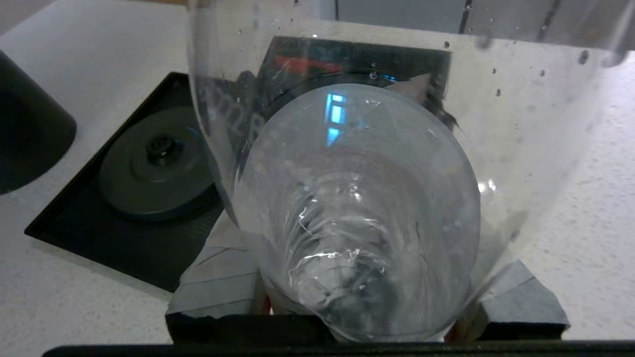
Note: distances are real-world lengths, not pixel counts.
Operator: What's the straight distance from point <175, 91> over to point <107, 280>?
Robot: approximately 24.1cm
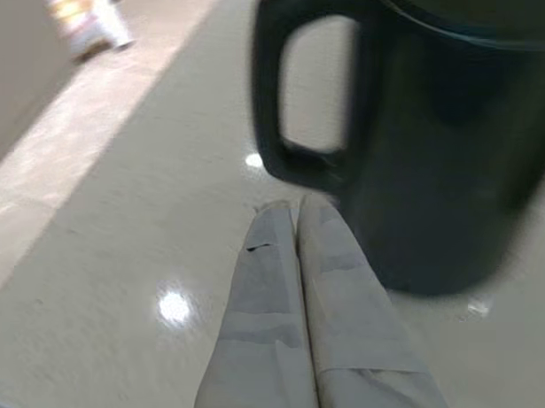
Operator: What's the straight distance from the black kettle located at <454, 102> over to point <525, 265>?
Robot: approximately 21.2cm
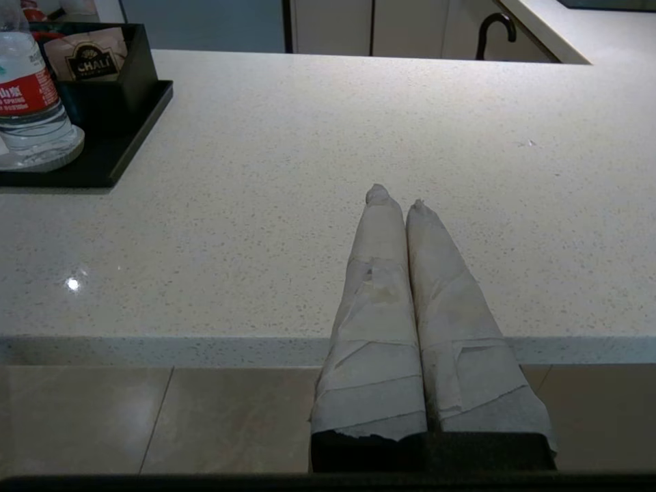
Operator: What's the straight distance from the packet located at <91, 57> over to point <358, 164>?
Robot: approximately 34.2cm
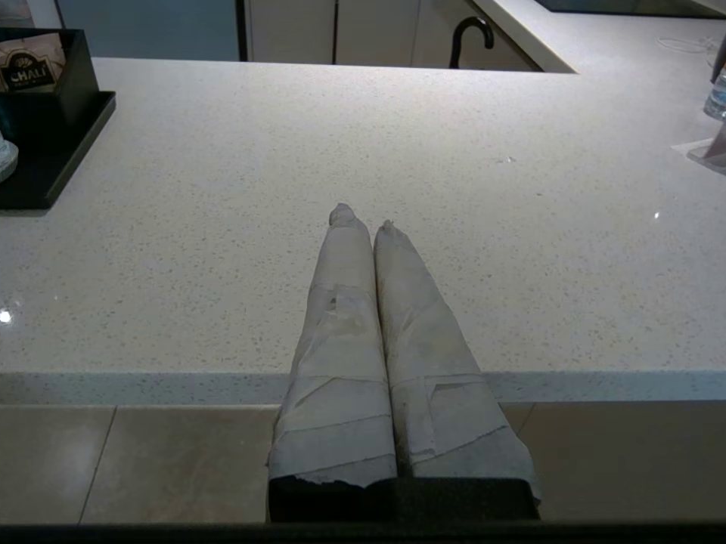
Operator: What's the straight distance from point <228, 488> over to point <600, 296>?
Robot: approximately 100.0cm
